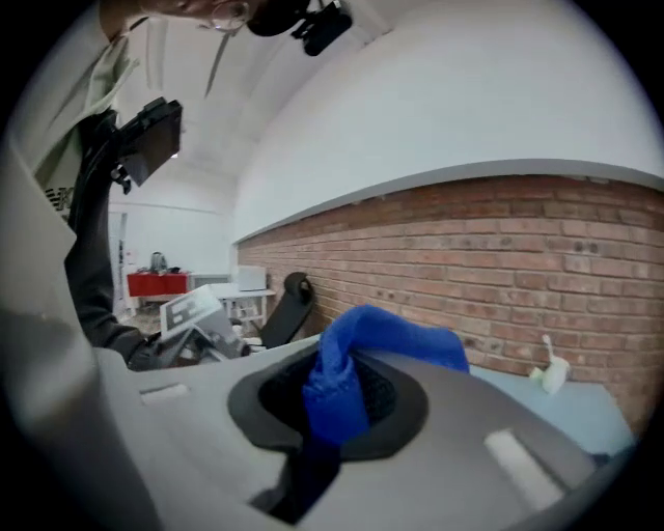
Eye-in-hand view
How far does the spot at pixel (430,225) lie from the point of view of this shot? Give it in meters.

0.563 m

Is the camera more than 4.2 m away from the spot at pixel (269,240)?

no

Tell me the distance between the spot at pixel (430,225) and the spot at pixel (269,240). Give it in meters.

1.671 m

Could you figure out which of the spot at pixel (300,229) and the spot at pixel (354,220) is farther away?

the spot at pixel (300,229)

Of the two, the spot at pixel (256,259) and the spot at pixel (296,192), which one is farther back?

the spot at pixel (256,259)

The spot at pixel (256,259) from the spot at pixel (296,192), distance? Give it in meters.

1.413 m

